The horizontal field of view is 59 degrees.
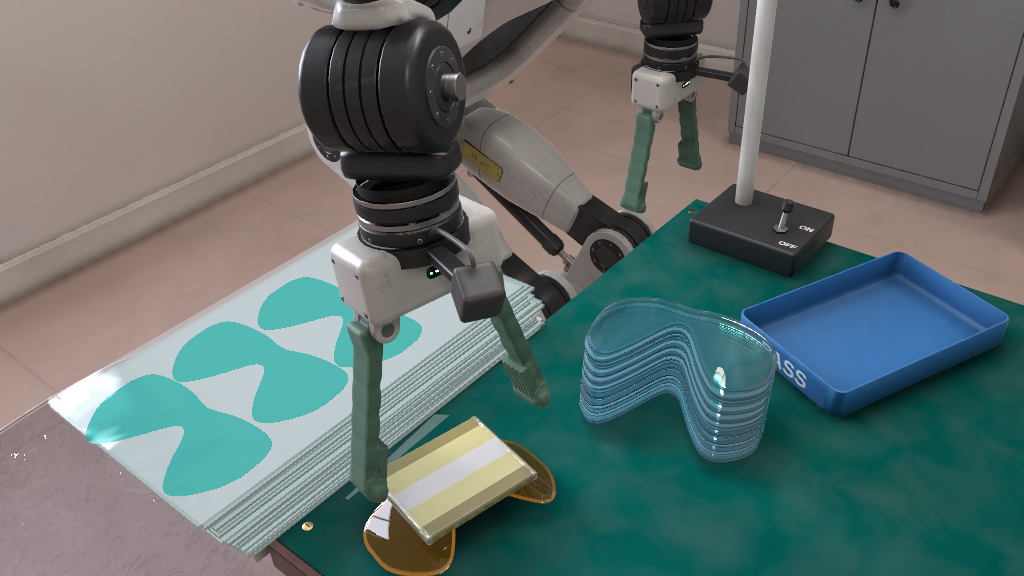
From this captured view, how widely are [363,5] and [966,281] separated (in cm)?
203.4

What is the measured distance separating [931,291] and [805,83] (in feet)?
5.909

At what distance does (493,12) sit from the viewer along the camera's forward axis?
108.1 centimetres

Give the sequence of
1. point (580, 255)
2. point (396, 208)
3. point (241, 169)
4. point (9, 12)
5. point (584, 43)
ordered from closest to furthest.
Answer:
point (396, 208) → point (580, 255) → point (9, 12) → point (241, 169) → point (584, 43)

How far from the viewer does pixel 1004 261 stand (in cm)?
220.8

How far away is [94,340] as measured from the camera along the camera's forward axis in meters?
2.115

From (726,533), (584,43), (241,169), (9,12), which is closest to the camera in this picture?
(726,533)

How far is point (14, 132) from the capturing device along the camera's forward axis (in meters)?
2.140

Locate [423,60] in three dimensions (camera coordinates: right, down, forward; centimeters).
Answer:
(-4.7, -12.0, 47.8)

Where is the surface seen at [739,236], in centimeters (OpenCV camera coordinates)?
(23.2, -5.3, 92.2)

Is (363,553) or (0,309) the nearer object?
(363,553)

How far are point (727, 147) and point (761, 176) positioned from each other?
199 mm

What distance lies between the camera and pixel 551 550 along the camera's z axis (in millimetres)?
649

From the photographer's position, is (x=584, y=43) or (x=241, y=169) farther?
(x=584, y=43)

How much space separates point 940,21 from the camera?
2218 mm

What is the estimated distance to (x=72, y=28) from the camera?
7.093ft

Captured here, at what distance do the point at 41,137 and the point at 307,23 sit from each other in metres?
0.843

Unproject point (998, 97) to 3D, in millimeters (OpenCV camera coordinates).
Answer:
(1192, -467, 2216)

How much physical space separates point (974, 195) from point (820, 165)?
42.1cm

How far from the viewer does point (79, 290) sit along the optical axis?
2.287 metres

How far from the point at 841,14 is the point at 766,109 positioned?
0.356m

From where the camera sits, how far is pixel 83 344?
6.903 feet

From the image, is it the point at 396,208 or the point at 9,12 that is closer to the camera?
the point at 396,208
